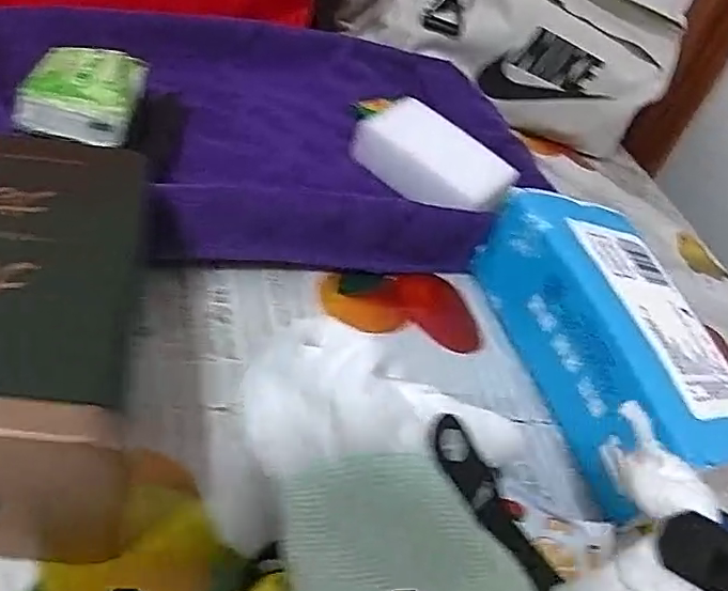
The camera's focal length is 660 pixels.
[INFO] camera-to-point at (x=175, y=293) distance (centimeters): 25
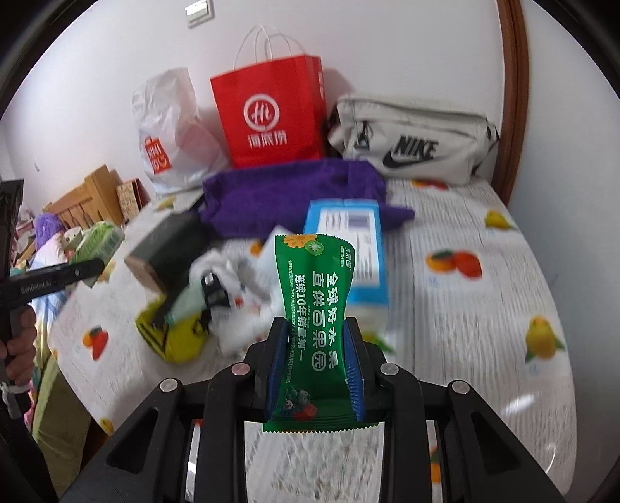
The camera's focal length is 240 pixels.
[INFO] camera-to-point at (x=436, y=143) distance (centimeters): 38
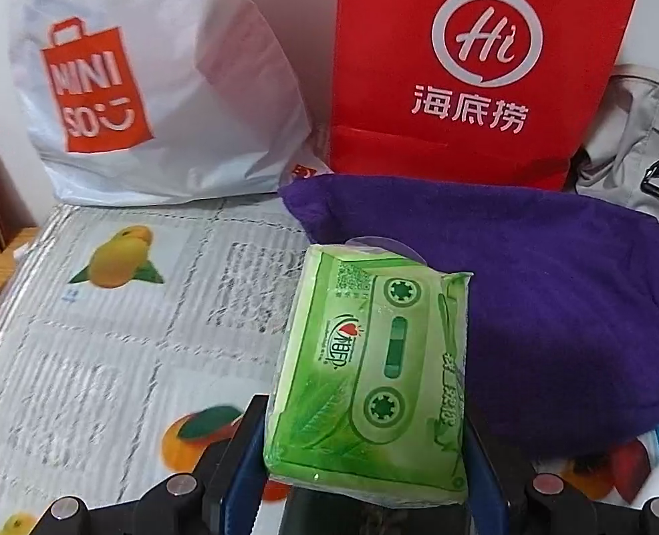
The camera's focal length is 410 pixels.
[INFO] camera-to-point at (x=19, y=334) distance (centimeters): 25
